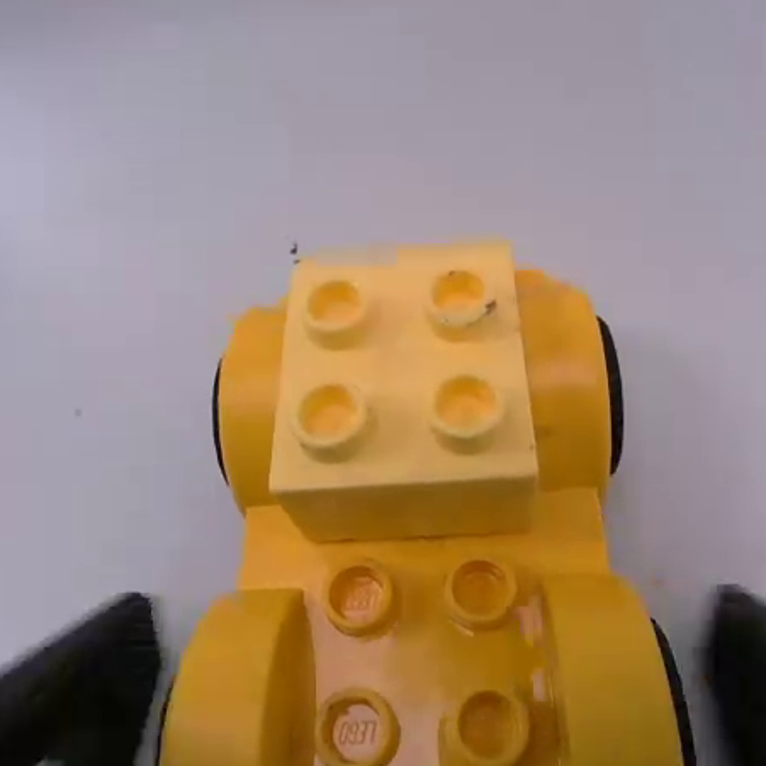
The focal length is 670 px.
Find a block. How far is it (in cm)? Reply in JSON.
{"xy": [403, 427], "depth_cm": 7.9}
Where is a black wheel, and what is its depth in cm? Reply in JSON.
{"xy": [615, 405], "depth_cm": 9.7}
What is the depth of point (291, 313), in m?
0.090
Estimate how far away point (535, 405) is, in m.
0.088
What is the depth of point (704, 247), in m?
0.141
